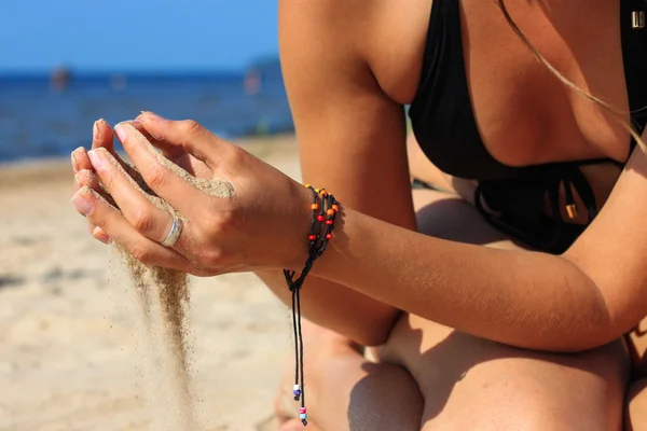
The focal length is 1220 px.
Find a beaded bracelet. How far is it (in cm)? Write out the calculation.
Pixel: (314, 251)
Edge pixels: (301, 421), (322, 189)
Size in pixels = √((322 - 301)² + (421 - 189)²) = 233 px
Actual size ≈ 15.5 cm
Depth = focal length × actual size / size in pixels = 1220 × 15.5 / 233 = 81.2 cm
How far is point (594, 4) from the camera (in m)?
0.923
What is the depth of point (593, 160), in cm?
101.6
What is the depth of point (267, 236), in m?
0.773
